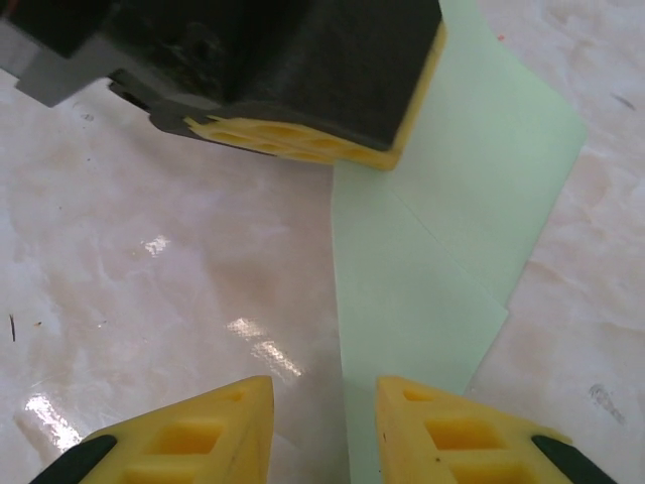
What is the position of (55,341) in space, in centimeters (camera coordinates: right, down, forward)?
(-9.3, 3.3, 13.7)

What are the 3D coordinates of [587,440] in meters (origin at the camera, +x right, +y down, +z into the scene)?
(0.088, 0.064, 0.130)

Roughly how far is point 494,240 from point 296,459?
0.354 ft

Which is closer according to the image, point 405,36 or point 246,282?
point 405,36

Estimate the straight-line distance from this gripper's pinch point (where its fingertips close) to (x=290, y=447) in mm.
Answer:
45

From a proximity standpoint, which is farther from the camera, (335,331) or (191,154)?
(191,154)

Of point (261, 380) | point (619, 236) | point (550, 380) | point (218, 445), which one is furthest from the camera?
point (619, 236)

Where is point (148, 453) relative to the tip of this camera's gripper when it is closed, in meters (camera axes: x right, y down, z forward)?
(-0.028, -0.003, -0.032)

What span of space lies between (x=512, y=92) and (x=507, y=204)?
0.199 ft

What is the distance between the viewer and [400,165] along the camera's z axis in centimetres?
16.7

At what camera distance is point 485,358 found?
0.456 feet

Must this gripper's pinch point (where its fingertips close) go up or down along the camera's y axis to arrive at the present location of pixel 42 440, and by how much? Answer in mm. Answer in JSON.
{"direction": "down", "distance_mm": 26}

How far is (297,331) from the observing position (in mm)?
140

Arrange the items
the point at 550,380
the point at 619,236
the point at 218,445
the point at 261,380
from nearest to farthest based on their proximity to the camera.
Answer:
1. the point at 218,445
2. the point at 261,380
3. the point at 550,380
4. the point at 619,236

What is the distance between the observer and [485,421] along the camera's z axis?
0.068m

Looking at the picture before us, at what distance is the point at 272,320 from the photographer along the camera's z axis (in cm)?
14.1

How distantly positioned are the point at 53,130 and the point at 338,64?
15.7 cm

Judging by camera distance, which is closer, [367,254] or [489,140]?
[367,254]

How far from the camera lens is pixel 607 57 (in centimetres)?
19.5

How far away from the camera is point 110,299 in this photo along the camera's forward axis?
0.142 m

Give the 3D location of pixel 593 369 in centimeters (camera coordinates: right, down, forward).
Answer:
(9.6, 4.4, 13.9)

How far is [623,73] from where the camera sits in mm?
192

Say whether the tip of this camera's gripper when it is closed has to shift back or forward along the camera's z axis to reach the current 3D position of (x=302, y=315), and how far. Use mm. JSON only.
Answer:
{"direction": "forward", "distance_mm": 49}

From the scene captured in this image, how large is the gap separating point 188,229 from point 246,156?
0.128ft

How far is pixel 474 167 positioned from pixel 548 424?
10.0cm

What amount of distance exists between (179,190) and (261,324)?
0.211ft

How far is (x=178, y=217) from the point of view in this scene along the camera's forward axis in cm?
15.5
